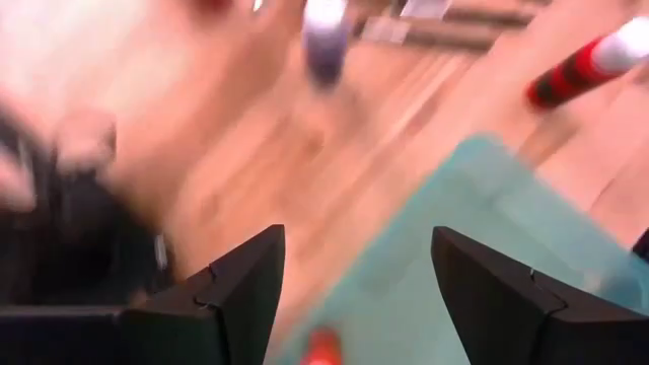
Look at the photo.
Operator: Camera distance of the point at (x=187, y=16) in centimetres? Leave out the unit.
Robot: 32.2
Operator: Depth estimate for the point at (x=61, y=161), please. (Unit: centimetres) Leave out the unit.
Robot: 30.7
Operator: Which sits closer to the camera, the point at (x=292, y=334) or the point at (x=305, y=42), in this frame?
Robot: point at (x=305, y=42)
Operator: Has the point at (x=72, y=194) got more than 40 cm of space between it and the camera? Return a boolean.
Robot: False
Operator: If I'm looking through this camera, how far away is the point at (x=376, y=273) in centimetres? Leave out the unit.
Robot: 29.5
Operator: Estimate how far the point at (x=187, y=16) lies from the point at (x=376, y=273) in the physical scene. (Unit: centimetres) Leave out the unit.
Robot: 30.8
Operator: depth from camera for the point at (x=569, y=269)
(Unit: centimetres) Leave out the unit.
Robot: 29.3
